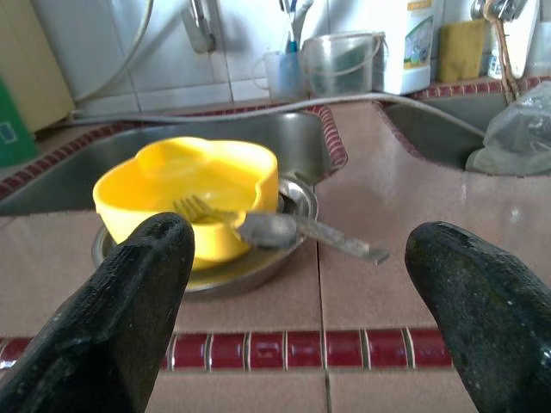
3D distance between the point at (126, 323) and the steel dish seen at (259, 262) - 13.0 cm
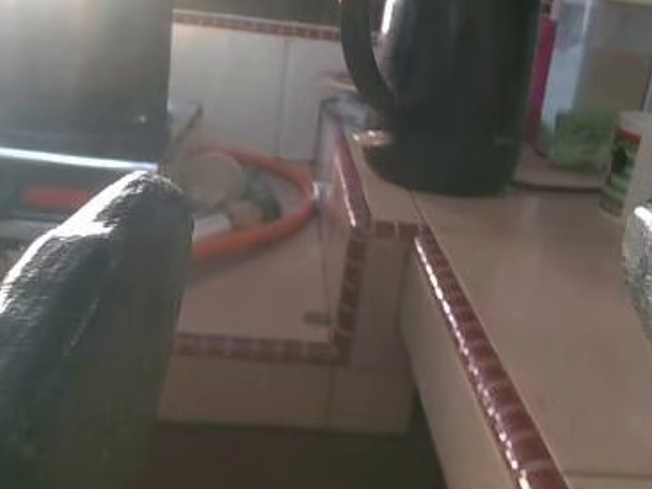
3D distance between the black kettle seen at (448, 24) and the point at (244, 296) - 28.7 cm
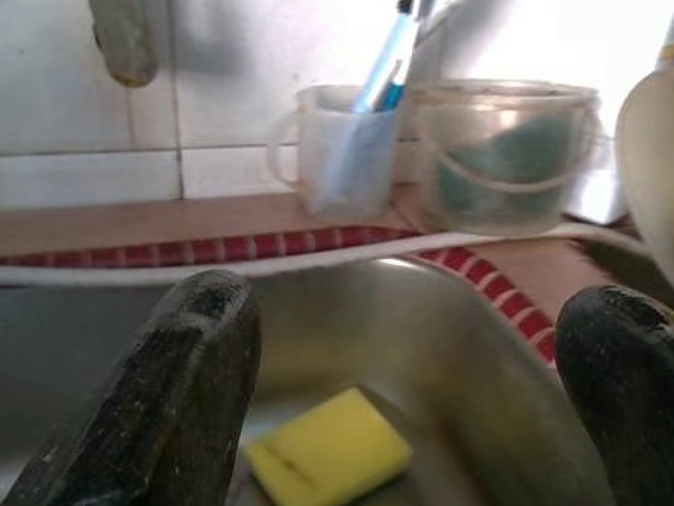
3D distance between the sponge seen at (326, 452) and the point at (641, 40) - 33.3 cm
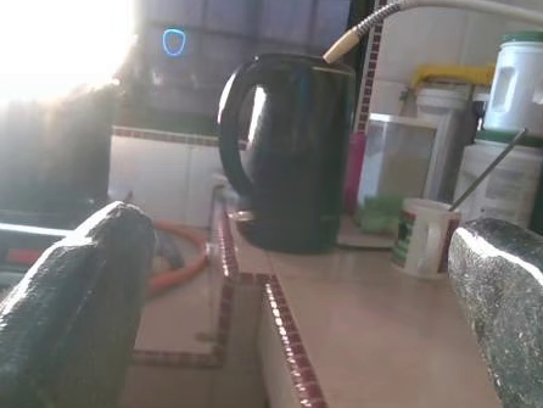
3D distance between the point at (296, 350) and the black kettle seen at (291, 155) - 29.2 cm
